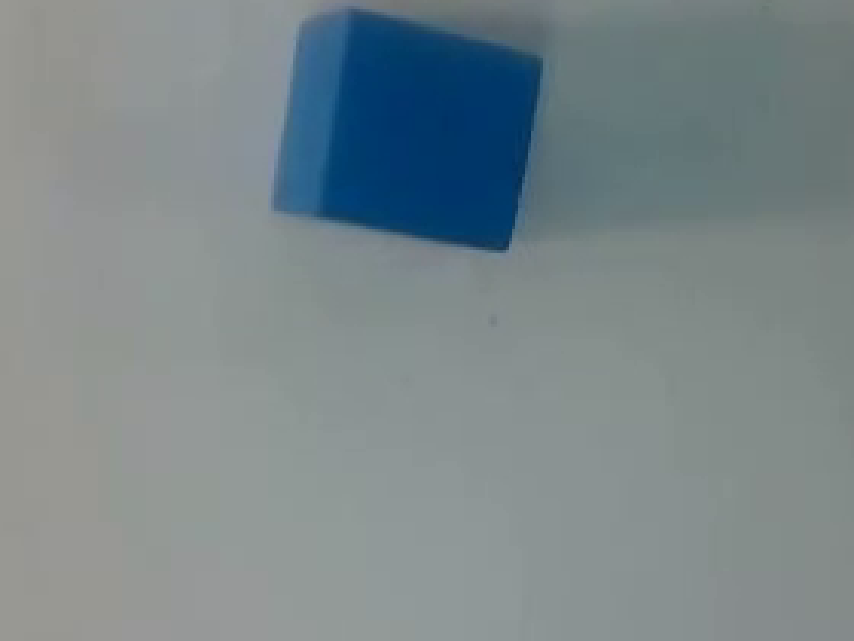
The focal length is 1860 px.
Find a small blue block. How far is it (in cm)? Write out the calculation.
Pixel: (410, 117)
Edges: (290, 105), (526, 149)
Apparent size = √((526 - 290)² + (149 - 105)²) = 240 px
Physical size ≈ 3.6 cm
Distance from the camera = focal length · physical size / apparent size = 1860 · 3.6 / 240 = 27.9 cm
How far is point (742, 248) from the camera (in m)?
0.314
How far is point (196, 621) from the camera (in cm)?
28.4
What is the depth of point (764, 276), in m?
0.316
